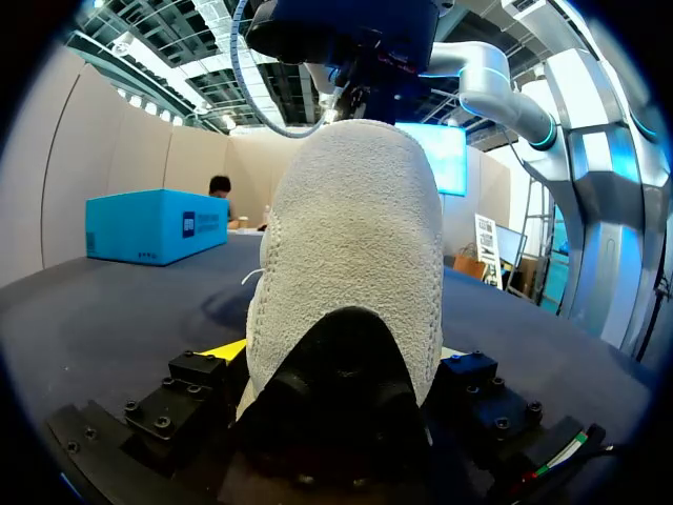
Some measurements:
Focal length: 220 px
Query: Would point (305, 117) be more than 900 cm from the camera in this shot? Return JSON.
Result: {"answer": false}
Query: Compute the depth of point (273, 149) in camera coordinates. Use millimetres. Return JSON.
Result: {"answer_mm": 2269}
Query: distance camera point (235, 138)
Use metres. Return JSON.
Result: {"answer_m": 2.289}
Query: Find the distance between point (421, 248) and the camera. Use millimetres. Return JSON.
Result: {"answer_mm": 63}
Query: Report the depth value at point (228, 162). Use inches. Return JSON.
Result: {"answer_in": 92.1}
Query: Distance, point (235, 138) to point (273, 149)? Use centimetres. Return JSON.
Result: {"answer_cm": 60.6}
